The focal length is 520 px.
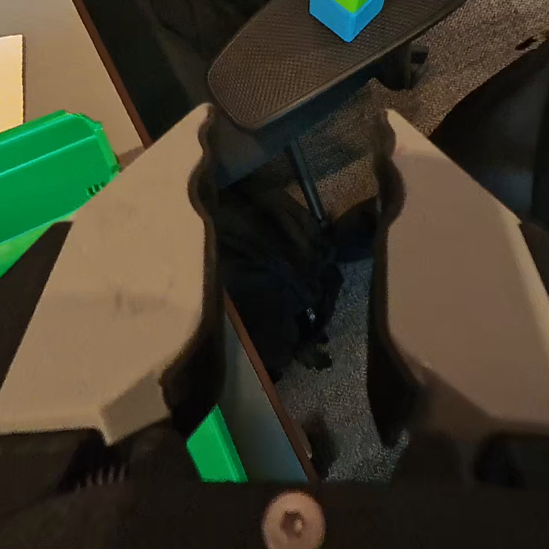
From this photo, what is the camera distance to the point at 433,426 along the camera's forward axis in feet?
0.238

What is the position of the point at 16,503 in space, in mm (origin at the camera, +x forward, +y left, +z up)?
(63, 27, -23)

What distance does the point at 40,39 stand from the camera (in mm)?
326

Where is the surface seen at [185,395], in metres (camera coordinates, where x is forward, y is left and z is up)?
(0.076, 0.012, -0.015)

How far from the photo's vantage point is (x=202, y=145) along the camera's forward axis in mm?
111

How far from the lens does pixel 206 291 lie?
8.3 cm

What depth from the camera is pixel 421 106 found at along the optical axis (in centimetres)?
104.5

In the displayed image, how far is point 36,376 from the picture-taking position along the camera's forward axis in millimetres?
73

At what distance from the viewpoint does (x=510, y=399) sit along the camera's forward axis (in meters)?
0.068

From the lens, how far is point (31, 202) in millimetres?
280

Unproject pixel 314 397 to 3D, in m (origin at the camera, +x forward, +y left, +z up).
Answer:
(1.063, -0.080, -0.217)

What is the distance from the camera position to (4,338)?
0.256ft
